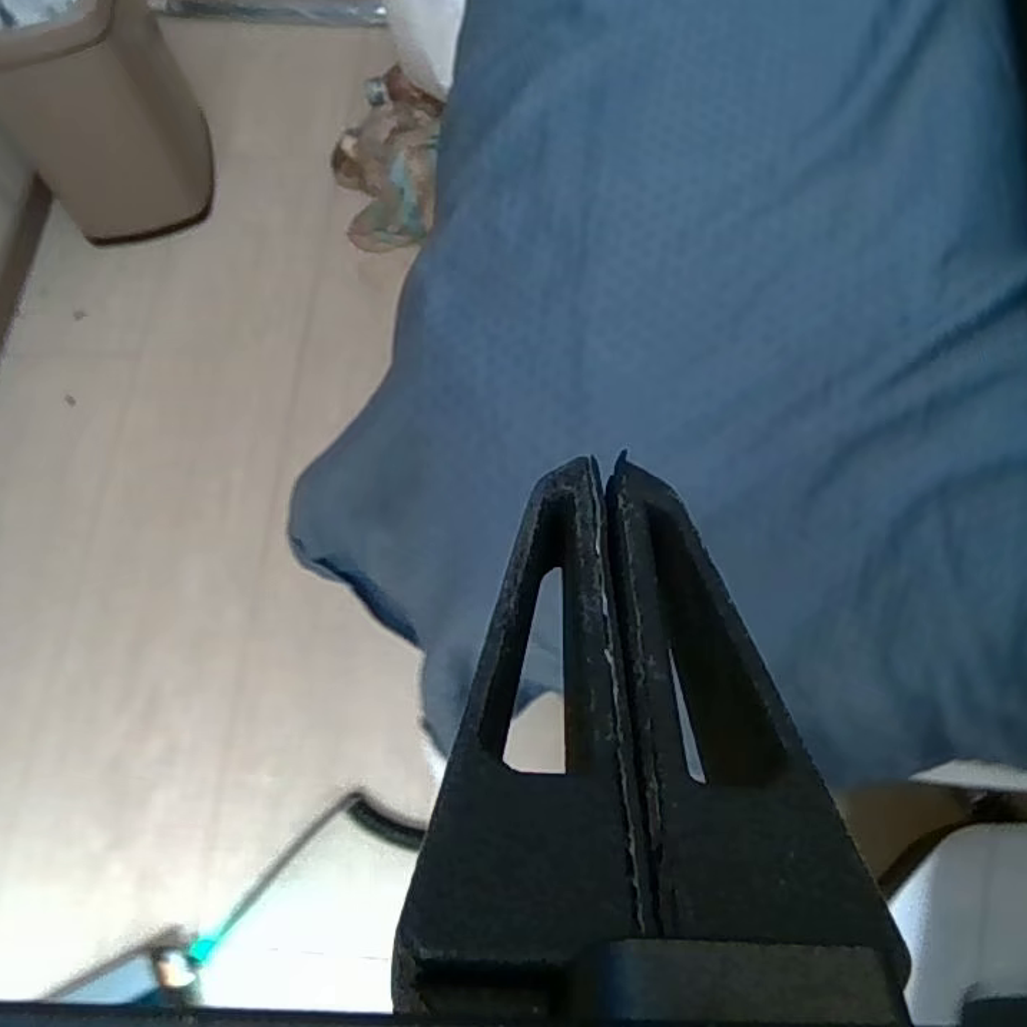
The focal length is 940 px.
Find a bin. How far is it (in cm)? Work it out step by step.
Location: (88, 111)
Opposite edges: (10, 137), (173, 54)
Size in the image = √((173 − 10)² + (137 − 54)²) = 183 px
Actual size ≈ 23.0 cm
Distance from the camera = focal length × actual size ÷ size in the image = 940 × 23.0 ÷ 183 = 118.1 cm
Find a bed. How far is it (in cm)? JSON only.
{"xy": [748, 353], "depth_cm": 34.4}
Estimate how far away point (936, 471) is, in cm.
32.8
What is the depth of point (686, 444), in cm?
34.0
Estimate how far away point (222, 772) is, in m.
1.020
